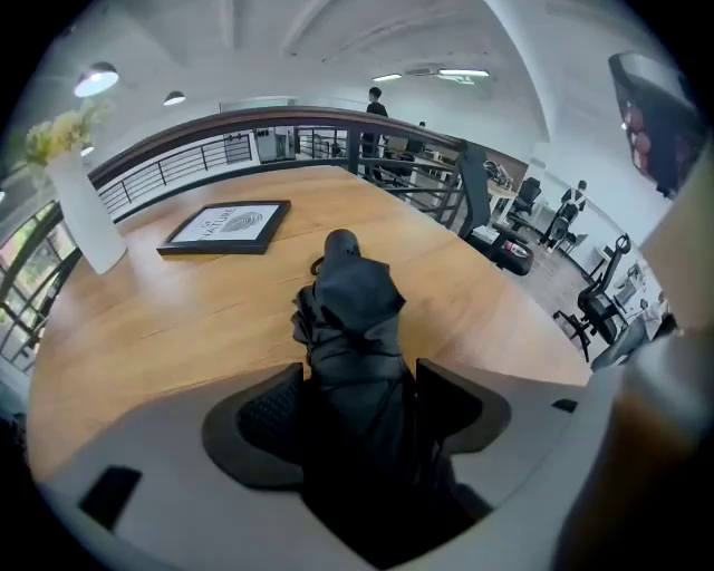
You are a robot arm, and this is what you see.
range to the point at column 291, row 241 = 9.5 in
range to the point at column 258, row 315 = 6.1 in
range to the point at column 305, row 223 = 11.0 in
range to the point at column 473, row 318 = 7.2 in
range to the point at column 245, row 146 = 162.6 in
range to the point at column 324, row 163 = 27.8 in
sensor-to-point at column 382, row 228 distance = 11.7 in
